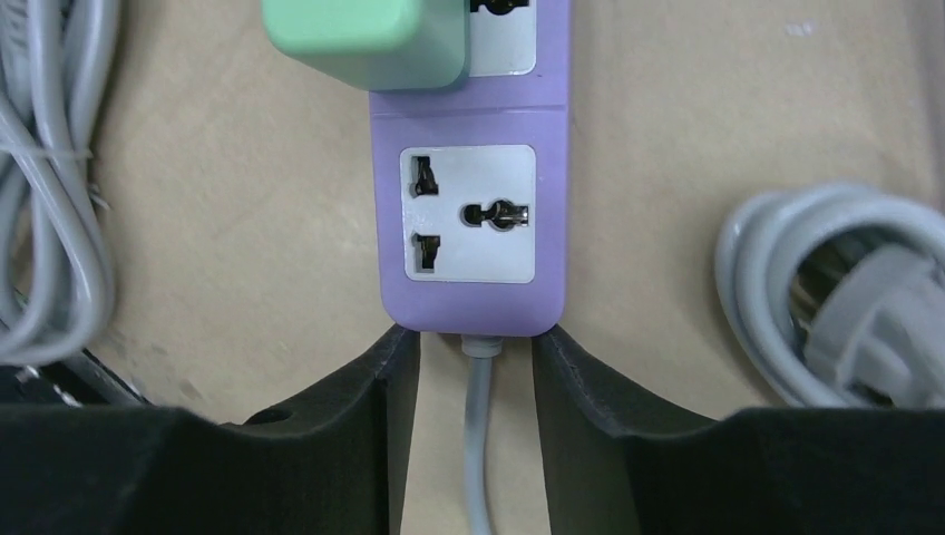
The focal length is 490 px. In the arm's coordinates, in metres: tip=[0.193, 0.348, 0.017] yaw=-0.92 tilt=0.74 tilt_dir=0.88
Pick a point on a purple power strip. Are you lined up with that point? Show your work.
Purple power strip: at (506, 110)
Going straight down, the gripper lands at: (476, 324)
Offset right in the picture ≈ 0.014 m
Offset up in the picture ≈ 0.058 m
Picture right, in the arm's axes = (cos(yaw), sin(yaw)) = (cos(-0.92), sin(-0.92)) = (0.606, -0.796)
Picture up, in the arm's axes = (-sin(yaw), cos(yaw)) = (0.796, 0.606)
Move = offset right × picture right + offset up × picture up = 0.014 × (0.606, -0.796) + 0.058 × (0.796, 0.606) = (0.055, 0.024) m
Target = tip + move = (0.193, 0.348) + (0.055, 0.024) = (0.248, 0.372) m
Length of the move = √(0.055² + 0.024²) = 0.060 m
Lined up (within 0.02 m)? 0.060 ≥ 0.02, so no
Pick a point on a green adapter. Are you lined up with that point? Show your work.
Green adapter: at (388, 45)
Going straight down, the gripper lands at: (476, 324)
Offset right in the picture ≈ 0.002 m
Offset up in the picture ≈ 0.062 m
Picture right, in the arm's axes = (cos(yaw), sin(yaw)) = (cos(-0.92), sin(-0.92)) = (0.606, -0.796)
Picture up, in the arm's axes = (-sin(yaw), cos(yaw)) = (0.796, 0.606)
Move = offset right × picture right + offset up × picture up = 0.002 × (0.606, -0.796) + 0.062 × (0.796, 0.606) = (0.051, 0.036) m
Target = tip + move = (0.193, 0.348) + (0.051, 0.036) = (0.244, 0.384) m
Length of the move = √(0.051² + 0.036²) = 0.062 m
Lined up (within 0.02 m)? 0.062 ≥ 0.02, so no
